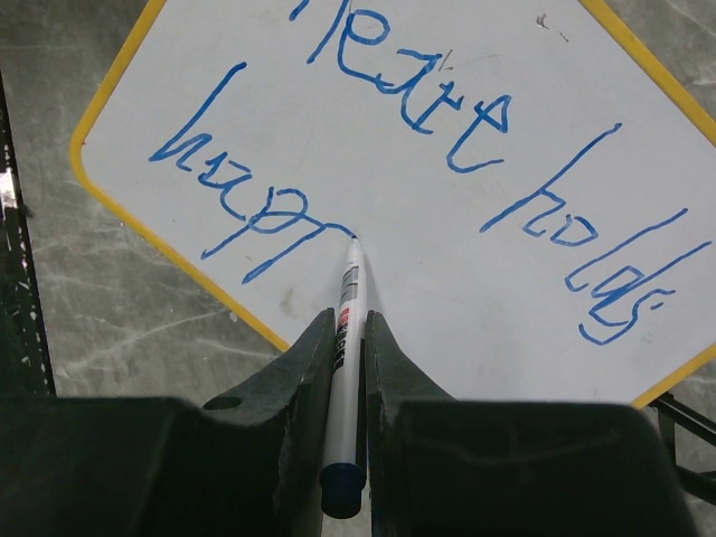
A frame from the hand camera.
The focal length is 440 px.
<question>How far away from the viewer does pixel (557, 279) sit? I need it in cm. Tell me briefly.</question>
<answer>Its depth is about 20.8 centimeters.</answer>
<question>Check if pixel (78, 367) is closer to camera than pixel (298, 329). Answer yes or no.</question>
<answer>No</answer>
<question>What's the as-the-crow-flies distance from pixel (298, 329) to pixel (101, 137)? I need it in cm. Tell me briefly.</question>
<answer>approx 13.2 centimeters</answer>
<question>how far away is pixel (101, 137) from the camera in this shot
I need it in cm. Tell me briefly.</question>
<answer>20.6 centimeters from the camera.</answer>
<question>Which has the lower depth value, pixel (589, 175) or pixel (120, 266)? Tell me briefly.</question>
<answer>Pixel (589, 175) is nearer the lens.</answer>
